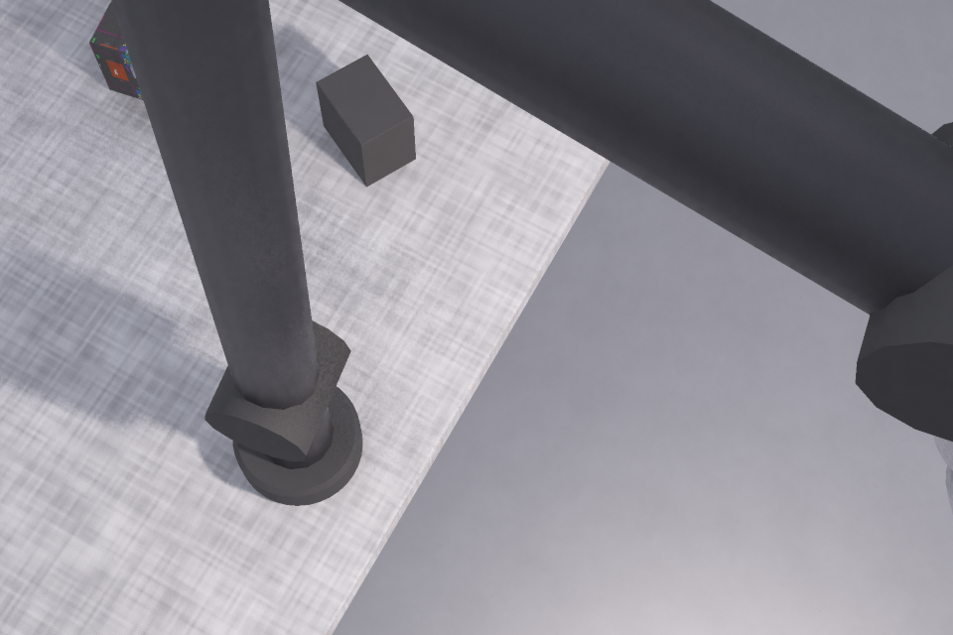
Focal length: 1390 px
the surface at (351, 149) depth beyond the surface at (886, 152): 752 millimeters
distance camera to the box at (366, 120): 1137 millimeters
the surface at (255, 330) camera range: 790 millimeters
more distant of the surface at (533, 442) / the surface at (184, 579): The surface at (533, 442)
estimated depth of the surface at (467, 532): 1790 millimeters
the surface at (736, 533) observed depth: 1794 millimeters
the box at (366, 120) distance from the surface at (886, 152): 762 millimeters
